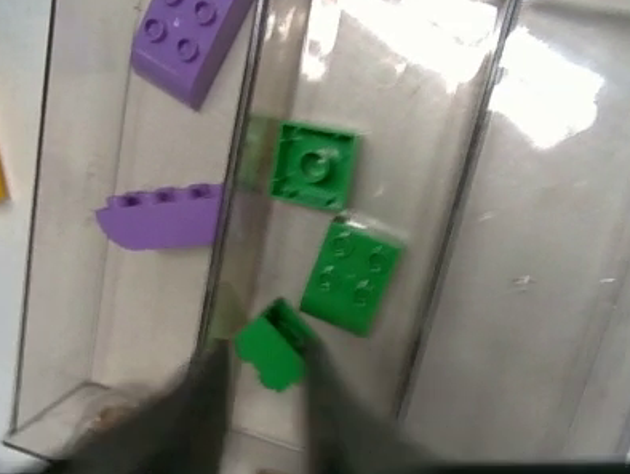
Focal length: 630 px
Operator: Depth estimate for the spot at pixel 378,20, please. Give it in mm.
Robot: Approximately 266 mm
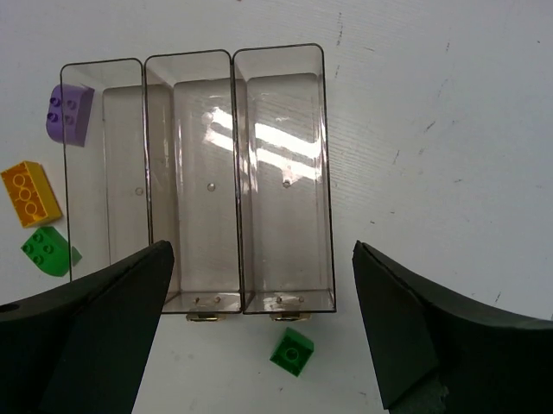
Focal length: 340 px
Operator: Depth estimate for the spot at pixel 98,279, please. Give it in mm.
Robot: Approximately 98 mm
